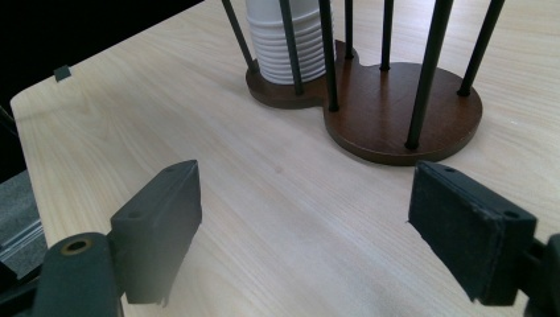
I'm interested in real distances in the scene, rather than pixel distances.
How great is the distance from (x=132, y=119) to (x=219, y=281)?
0.674 ft

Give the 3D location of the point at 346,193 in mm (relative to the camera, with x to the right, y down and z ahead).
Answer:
(42, 21, 177)

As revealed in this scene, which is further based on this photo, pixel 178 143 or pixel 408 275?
pixel 178 143

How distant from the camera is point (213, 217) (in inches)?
7.32

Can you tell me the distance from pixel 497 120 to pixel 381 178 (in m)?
0.093

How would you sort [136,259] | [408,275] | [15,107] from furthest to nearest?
[15,107], [408,275], [136,259]

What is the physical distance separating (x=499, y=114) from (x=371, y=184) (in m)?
0.106

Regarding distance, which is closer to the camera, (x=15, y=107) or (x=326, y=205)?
(x=326, y=205)

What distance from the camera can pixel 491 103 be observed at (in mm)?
203

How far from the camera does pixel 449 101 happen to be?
19.7 cm

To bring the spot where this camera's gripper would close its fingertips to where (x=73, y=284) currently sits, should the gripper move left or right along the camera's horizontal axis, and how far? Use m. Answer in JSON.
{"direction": "left", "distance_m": 0.047}

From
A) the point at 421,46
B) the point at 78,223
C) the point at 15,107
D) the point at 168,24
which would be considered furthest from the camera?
the point at 168,24

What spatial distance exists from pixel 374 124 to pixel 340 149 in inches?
1.14

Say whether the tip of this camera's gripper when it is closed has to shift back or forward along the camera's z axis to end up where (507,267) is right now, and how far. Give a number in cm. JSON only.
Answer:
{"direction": "back", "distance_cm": 5.3}

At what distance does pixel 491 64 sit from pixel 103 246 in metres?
0.290

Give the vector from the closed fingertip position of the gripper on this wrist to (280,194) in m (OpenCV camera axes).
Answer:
(-0.008, 0.015, 0.075)

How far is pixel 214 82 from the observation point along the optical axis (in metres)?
0.305

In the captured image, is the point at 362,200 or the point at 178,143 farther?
the point at 178,143

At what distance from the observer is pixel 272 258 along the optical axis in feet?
0.520

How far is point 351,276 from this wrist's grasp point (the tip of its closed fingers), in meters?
0.066

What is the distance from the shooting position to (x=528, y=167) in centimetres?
16.4

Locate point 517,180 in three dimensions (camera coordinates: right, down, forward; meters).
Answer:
(0.134, 0.012, 0.160)

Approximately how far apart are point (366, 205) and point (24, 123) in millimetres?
390

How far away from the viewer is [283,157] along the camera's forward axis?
0.209m

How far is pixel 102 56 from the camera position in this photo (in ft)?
1.411

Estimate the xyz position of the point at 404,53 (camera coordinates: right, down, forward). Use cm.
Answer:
(11.9, -10.0, 26.9)

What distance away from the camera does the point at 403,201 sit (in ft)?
0.544
